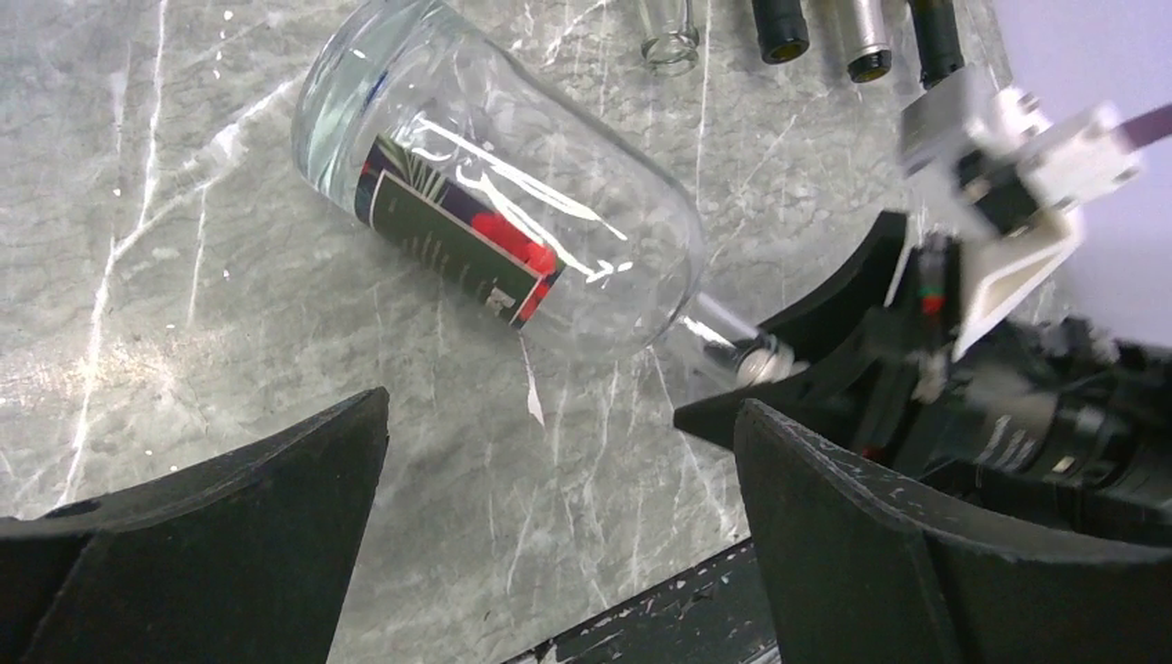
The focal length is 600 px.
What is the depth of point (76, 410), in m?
0.223
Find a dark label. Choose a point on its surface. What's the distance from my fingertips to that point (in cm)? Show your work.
Where the fingertips would meet: pixel (559, 406), depth ≈ 14.9 cm
Dark label: pixel (462, 238), depth ≈ 21.5 cm
Forward = object depth - fingertip depth = 21.5 - 14.9 = 6.6 cm
Right of the fingertips ≈ -3.8 cm
Down from the fingertips ≈ -5.2 cm
Total distance = sqrt(forward^2 + right^2 + down^2) = sqrt(6.6^2 + (-3.8)^2 + (-5.2)^2) = 9.2 cm
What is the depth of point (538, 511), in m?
0.303
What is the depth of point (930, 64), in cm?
46.2
